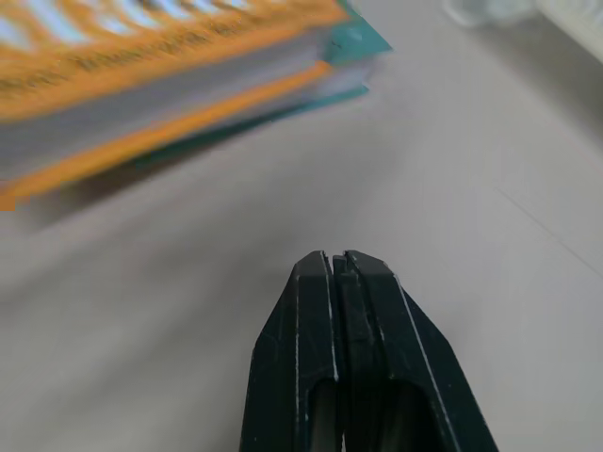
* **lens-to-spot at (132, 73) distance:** 4.5 inches
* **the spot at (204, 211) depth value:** 6.2 inches
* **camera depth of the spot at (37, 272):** 5.0 inches
